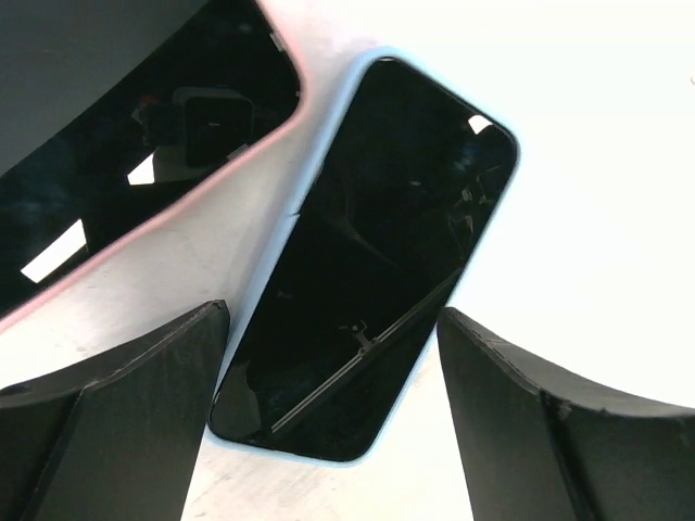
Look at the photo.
true distance point (154, 279) to the pink case at (130, 140) = 4.6 centimeters
lens-to-light blue phone case at (310, 179) distance = 14.2 centimeters
point (111, 322)/point (687, 354) closer to camera = Point (111, 322)
farther from lens, point (154, 279) or the pink case at (130, 140) = Point (154, 279)
point (601, 264) distance to camera = 20.4 centimeters
